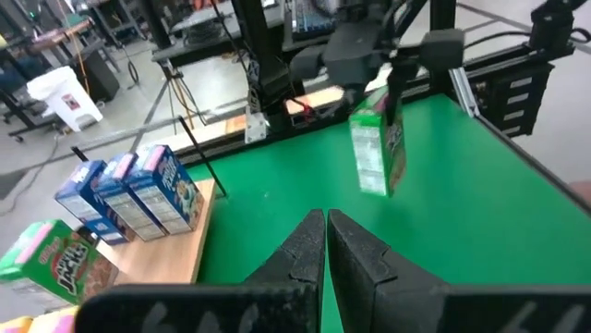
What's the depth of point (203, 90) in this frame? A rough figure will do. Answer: 3.28 m.
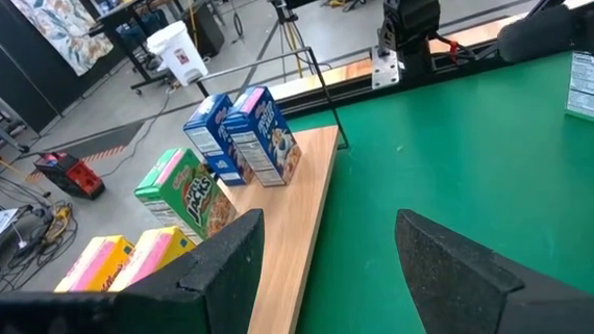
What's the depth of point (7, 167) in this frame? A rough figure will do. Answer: 3.79 m.
